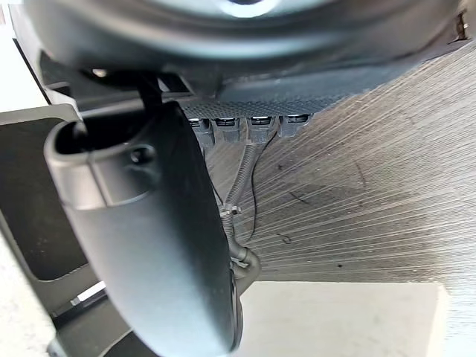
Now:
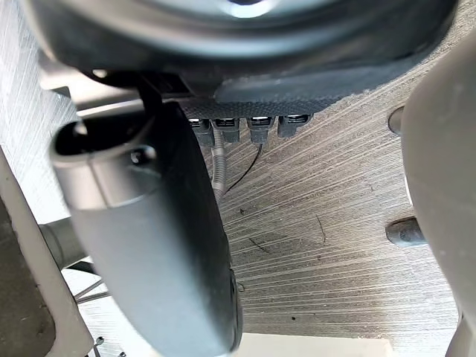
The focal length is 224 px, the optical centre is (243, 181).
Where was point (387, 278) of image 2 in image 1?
[437, 217]
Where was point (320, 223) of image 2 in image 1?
[358, 168]
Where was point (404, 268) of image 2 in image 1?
[456, 205]
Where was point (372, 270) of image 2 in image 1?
[419, 210]
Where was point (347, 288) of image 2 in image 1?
[393, 232]
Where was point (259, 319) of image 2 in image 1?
[307, 268]
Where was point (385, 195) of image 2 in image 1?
[428, 126]
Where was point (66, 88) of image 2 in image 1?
on the gripper
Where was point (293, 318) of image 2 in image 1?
[339, 266]
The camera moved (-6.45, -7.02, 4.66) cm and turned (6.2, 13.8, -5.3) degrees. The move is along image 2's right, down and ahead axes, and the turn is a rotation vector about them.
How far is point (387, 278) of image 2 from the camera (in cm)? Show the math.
In image 1: (437, 217)
Lens distortion: small
Corrected for the turn = (437, 217) rotated by (-6.2, -13.8, 5.3) degrees = (357, 248)
Parallax in x = 357 - 387 = -30 px
Pixels from centre = 357 - 243 = 114 px
Depth = (focal length * move right - pixels from centre * move ahead) / parallax = (224 * (-6.45) - 114 * 4.66) / (-30) = (-1444.8 - 531.24) / (-30) = -1976.04 / (-30) = 65.9 cm
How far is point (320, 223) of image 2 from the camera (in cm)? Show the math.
In image 1: (358, 168)
Lens distortion: small
Corrected for the turn = (358, 168) rotated by (-6.2, -13.8, 5.3) degrees = (296, 200)
Parallax in x = 296 - 320 = -24 px
Pixels from centre = 296 - 243 = 53 px
Depth = (focal length * move right - pixels from centre * move ahead) / parallax = (224 * (-6.45) - 53 * 4.66) / (-24) = (-1444.8 - 246.98) / (-24) = -1691.78 / (-24) = 70.5 cm
